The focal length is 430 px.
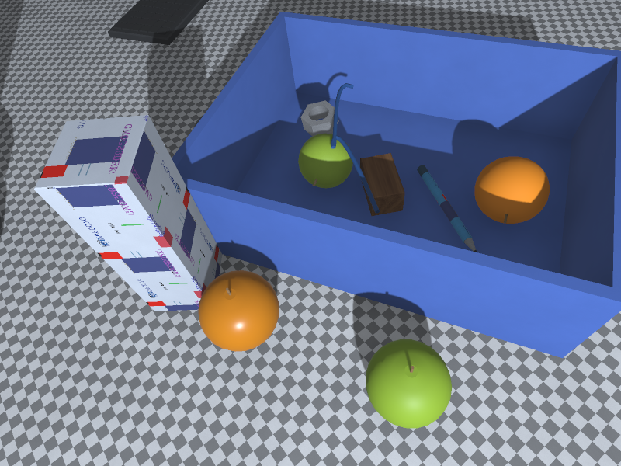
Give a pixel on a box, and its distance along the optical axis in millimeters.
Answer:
(132, 208), 311 millimeters

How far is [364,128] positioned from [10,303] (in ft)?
1.591

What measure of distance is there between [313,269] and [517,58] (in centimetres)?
33.2

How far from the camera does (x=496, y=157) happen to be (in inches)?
21.03

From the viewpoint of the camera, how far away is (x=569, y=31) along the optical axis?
665 millimetres

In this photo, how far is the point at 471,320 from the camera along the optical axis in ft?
1.318

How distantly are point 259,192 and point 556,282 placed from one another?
34.7 cm

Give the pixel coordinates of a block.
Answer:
(383, 183)

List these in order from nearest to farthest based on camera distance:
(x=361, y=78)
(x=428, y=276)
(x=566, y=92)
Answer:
(x=428, y=276) → (x=566, y=92) → (x=361, y=78)

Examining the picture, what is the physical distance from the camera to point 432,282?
1.219ft

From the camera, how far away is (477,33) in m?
0.686

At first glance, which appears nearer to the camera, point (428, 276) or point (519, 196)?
point (428, 276)

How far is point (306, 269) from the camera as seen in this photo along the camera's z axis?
44.7 centimetres

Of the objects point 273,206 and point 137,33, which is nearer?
point 273,206

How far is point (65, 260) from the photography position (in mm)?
516

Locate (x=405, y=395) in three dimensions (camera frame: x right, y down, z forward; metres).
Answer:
(0.074, 0.127, 0.333)

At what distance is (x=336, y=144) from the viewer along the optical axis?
48.8 cm

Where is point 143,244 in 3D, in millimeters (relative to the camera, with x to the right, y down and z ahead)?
(-137, 9, 351)

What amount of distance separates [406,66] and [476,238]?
0.236m

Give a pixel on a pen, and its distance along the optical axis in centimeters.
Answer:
[446,207], 48.7 centimeters
